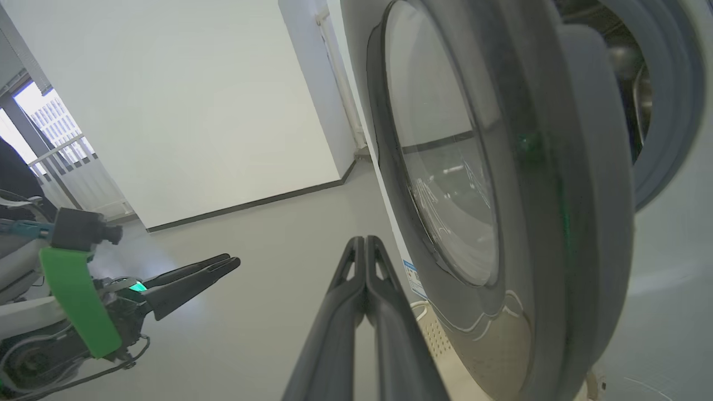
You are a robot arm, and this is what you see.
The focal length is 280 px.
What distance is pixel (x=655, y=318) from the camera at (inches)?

10.8 in

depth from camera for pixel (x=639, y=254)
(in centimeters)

27.3 cm

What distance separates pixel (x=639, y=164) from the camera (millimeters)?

241 mm

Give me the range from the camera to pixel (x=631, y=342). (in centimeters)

30.8 cm

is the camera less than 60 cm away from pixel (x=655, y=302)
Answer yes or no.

Yes

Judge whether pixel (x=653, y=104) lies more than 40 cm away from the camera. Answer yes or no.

No

